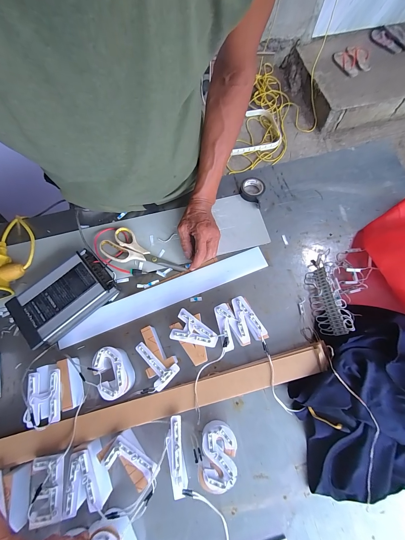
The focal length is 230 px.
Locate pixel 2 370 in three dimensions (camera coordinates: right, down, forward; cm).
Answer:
(-38.9, 19.5, 44.7)

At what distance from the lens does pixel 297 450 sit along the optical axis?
1.319ft

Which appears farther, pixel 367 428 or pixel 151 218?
pixel 151 218

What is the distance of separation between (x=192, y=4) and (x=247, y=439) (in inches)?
22.76

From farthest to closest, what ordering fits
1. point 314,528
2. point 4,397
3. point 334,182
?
1. point 334,182
2. point 4,397
3. point 314,528

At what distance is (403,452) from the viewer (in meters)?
0.385

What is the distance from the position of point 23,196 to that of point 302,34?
202.6 centimetres

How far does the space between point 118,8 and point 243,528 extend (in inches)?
25.62

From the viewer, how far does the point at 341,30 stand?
5.262 ft

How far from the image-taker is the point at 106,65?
0.195 meters

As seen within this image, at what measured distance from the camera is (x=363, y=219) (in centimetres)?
52.5

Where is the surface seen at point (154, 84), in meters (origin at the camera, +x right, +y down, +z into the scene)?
(-0.048, -0.188, 0.234)

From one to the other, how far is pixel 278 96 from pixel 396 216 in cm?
155.7

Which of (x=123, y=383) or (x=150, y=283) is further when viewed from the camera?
(x=150, y=283)

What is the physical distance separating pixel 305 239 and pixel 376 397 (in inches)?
12.48

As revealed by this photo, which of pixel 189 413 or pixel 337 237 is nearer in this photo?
pixel 189 413

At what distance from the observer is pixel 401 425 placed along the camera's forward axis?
0.376 m

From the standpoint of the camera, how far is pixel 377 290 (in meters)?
0.506

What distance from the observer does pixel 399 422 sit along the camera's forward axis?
37.7 centimetres

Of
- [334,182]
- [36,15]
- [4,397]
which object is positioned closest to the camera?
[36,15]

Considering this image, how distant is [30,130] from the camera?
0.224 m

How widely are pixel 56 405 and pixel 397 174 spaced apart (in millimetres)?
854

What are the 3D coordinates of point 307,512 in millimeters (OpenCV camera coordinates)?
(171, 394, 375)
